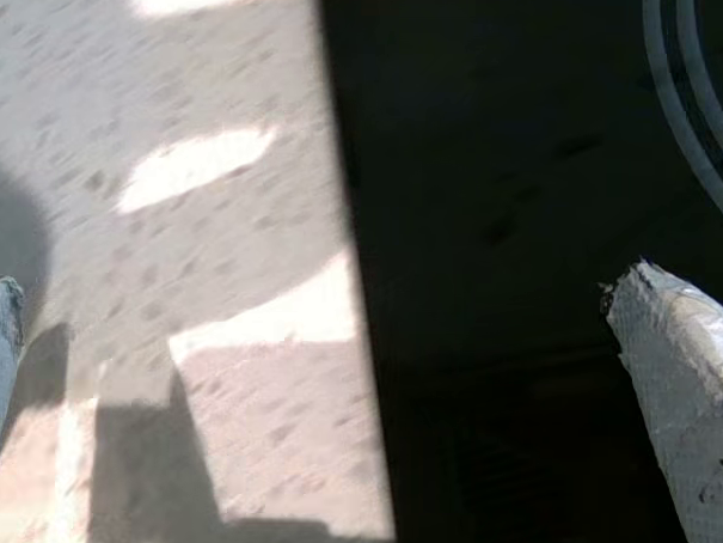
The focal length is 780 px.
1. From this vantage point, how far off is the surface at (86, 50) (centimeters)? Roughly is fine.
About 22 cm.
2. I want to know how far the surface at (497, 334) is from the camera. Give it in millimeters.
About 162 mm.
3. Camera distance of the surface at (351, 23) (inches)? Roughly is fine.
About 8 in.
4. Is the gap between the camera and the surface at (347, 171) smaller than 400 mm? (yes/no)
Yes.
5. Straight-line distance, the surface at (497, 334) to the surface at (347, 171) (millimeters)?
About 53 mm.
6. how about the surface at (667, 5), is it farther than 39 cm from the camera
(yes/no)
No.
